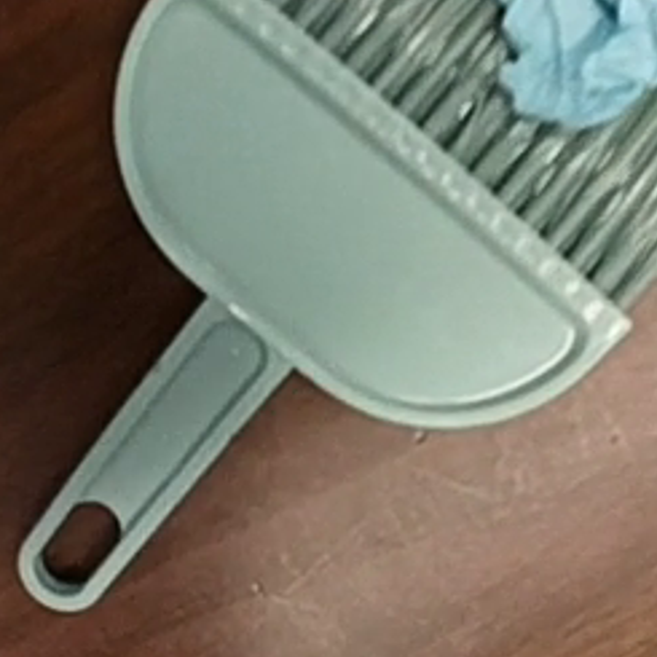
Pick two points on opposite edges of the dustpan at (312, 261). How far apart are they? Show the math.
Physical size ≈ 10.3 cm
Opposite edges: (116, 88), (492, 420)
Size in pixels = √((492 − 116)² + (420 − 88)²) = 502 px
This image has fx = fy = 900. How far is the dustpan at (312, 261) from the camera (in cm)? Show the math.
Distance from the camera = focal length × physical size / size in pixels = 900 × 10.3 / 502 = 18.5 cm
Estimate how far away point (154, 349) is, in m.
0.185
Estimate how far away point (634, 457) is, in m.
0.203
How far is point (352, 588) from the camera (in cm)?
19.7
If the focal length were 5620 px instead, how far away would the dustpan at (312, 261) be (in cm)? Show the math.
Distance from the camera = focal length × physical size / size in pixels = 5620 × 10.3 / 502 = 115.3 cm
